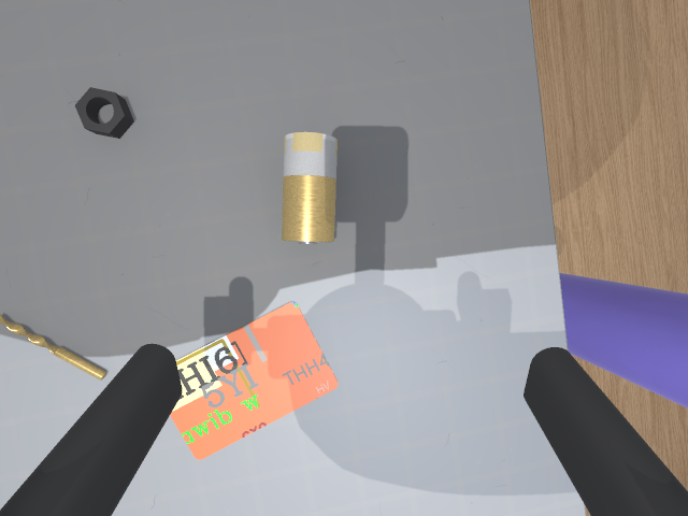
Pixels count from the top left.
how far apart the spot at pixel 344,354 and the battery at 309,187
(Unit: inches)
3.7 in
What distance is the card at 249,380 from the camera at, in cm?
19.9 cm
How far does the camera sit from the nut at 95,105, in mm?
178 mm
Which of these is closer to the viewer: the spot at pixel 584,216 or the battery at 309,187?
the battery at 309,187
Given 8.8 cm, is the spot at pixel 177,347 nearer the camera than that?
no
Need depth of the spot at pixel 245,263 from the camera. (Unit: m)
0.195 m
